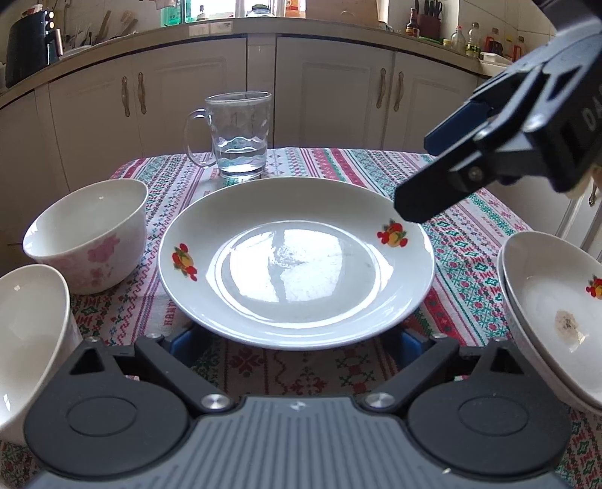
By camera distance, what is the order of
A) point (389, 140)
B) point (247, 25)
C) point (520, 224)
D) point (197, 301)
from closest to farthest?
point (197, 301) < point (520, 224) < point (247, 25) < point (389, 140)

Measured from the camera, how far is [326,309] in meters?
0.165

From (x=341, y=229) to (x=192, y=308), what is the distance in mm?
135

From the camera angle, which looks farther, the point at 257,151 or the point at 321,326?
the point at 257,151

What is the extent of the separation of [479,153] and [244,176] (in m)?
0.284

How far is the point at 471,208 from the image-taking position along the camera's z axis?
0.293 meters

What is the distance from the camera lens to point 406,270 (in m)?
0.169

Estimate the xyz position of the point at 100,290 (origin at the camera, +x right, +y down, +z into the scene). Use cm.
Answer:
(-14.0, 2.7, 16.1)

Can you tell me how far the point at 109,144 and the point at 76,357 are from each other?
3.279 feet

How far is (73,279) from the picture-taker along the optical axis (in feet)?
0.458

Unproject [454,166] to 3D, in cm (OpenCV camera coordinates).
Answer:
(6.0, -3.4, 9.3)

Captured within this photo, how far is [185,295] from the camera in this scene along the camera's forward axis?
140 mm

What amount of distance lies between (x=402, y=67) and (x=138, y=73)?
0.858 m

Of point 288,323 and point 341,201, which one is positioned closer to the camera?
point 288,323

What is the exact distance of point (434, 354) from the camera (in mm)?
80

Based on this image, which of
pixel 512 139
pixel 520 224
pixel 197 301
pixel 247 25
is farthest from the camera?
pixel 247 25

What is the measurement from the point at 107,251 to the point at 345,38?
85.1cm

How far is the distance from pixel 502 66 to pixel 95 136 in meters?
1.404

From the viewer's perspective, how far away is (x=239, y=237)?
0.212 metres

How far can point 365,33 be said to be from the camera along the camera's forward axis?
24.81 inches

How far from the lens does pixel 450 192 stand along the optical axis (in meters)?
0.098

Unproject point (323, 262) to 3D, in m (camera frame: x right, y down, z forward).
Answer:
(0.017, 0.007, 0.194)

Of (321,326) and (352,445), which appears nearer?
(352,445)
